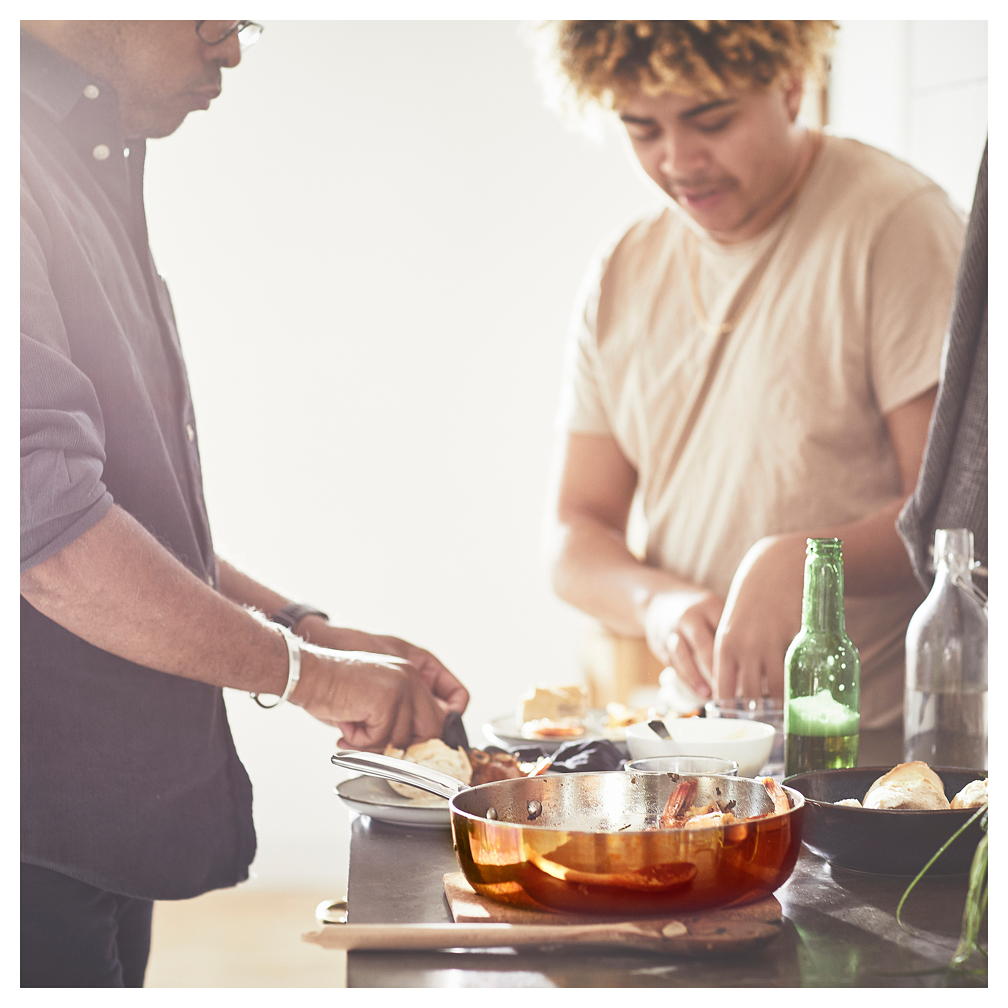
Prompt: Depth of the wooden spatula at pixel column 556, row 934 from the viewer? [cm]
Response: 105.3 centimeters.

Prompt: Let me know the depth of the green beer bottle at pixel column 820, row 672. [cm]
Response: 137.6 centimeters.

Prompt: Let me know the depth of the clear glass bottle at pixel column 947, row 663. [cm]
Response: 143.7 centimeters.

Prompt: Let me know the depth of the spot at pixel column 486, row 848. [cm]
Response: 109.8 centimeters.

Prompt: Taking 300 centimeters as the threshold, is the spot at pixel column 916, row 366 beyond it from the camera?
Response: Nope.

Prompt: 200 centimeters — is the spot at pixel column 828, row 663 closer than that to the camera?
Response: Yep.

